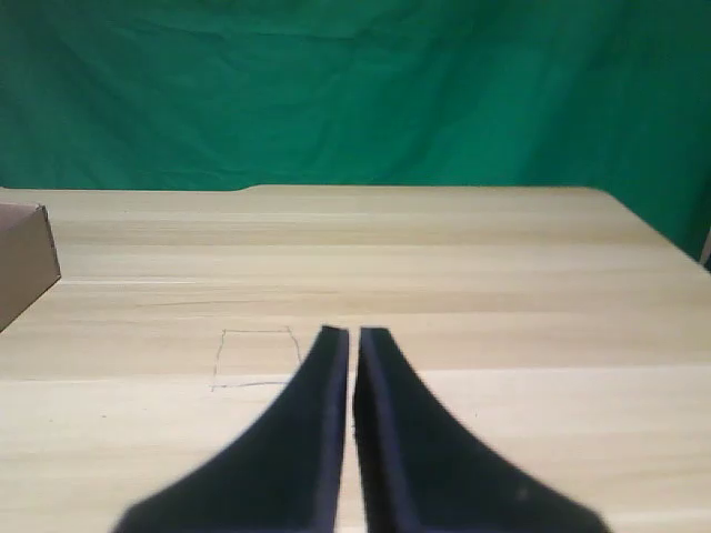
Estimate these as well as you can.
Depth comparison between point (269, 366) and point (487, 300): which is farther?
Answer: point (487, 300)
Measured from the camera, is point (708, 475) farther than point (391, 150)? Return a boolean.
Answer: false
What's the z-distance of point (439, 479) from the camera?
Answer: approximately 0.065m
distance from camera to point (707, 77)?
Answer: approximately 1.003m
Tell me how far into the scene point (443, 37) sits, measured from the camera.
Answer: approximately 0.967m
